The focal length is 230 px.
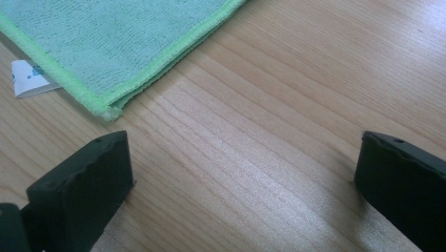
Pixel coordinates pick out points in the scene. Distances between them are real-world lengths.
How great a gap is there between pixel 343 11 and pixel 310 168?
0.108 meters

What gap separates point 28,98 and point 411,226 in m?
0.165

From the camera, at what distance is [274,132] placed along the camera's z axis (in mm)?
106

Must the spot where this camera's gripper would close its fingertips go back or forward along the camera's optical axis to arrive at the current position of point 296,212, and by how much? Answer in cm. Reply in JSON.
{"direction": "back", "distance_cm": 2.2}

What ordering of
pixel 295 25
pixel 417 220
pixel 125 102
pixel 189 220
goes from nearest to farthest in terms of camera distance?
pixel 417 220, pixel 189 220, pixel 125 102, pixel 295 25

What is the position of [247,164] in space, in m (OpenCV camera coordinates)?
(0.011, 0.017, 0.099)

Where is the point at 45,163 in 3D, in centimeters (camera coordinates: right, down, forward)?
(-7.7, 1.6, 9.9)

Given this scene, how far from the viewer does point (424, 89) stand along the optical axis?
11.6 centimetres

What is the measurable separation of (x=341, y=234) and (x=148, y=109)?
9.8 cm

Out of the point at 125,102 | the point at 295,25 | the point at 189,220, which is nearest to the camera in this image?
the point at 189,220

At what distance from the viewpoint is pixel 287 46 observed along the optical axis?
0.129 meters

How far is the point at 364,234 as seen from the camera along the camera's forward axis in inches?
3.40

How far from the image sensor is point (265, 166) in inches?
3.88

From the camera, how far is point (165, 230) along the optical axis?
0.087 m

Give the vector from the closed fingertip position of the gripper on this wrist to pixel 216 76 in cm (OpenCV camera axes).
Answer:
(-1.2, -3.3, 0.8)

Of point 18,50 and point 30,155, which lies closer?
point 30,155

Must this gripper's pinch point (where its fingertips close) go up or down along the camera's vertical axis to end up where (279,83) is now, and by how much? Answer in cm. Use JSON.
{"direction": "up", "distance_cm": 2.8}

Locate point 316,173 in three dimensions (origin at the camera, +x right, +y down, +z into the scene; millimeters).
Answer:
(40, 20, 97)

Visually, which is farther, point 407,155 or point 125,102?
point 125,102

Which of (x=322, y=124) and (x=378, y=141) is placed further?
(x=322, y=124)

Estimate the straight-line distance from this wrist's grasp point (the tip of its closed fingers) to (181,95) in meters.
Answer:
0.037

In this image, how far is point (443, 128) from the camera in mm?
106

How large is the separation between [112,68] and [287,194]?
10.4 cm

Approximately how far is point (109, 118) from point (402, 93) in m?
0.144

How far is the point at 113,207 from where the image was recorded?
0.071 metres

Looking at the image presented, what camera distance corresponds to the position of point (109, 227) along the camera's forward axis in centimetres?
8.8
